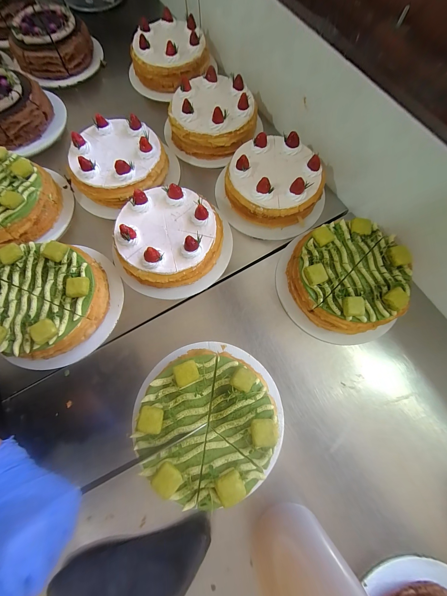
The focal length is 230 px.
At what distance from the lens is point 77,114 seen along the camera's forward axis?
62.7 cm

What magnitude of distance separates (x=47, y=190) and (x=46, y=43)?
1.261 feet

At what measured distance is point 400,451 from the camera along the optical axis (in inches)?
13.25

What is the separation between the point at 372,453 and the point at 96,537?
38.9 cm

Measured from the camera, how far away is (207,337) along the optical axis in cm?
37.7

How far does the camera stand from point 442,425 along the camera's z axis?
1.124 ft

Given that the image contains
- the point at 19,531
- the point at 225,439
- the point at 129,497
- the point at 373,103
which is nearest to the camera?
the point at 19,531

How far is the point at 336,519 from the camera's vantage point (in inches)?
11.89

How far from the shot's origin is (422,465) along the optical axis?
13.08 inches

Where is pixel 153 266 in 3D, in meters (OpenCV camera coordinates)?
(-0.105, -0.047, 0.346)

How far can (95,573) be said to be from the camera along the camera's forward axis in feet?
0.898

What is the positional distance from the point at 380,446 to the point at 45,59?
1001 mm

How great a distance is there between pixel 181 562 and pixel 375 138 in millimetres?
657

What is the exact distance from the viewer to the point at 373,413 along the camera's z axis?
346 mm

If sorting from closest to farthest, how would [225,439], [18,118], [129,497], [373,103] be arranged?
[225,439], [129,497], [373,103], [18,118]

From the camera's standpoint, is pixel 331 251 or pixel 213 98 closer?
pixel 331 251

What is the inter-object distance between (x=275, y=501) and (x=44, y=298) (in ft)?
1.407

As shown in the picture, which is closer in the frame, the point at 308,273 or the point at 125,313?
the point at 308,273

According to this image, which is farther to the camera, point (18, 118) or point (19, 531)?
point (18, 118)

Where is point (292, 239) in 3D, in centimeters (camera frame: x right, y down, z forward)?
(12.8, -11.0, 43.1)

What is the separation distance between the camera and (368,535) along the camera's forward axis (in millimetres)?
299

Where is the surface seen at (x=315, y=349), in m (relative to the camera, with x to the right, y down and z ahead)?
(0.149, 0.083, 0.373)

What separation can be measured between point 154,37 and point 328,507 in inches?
36.90
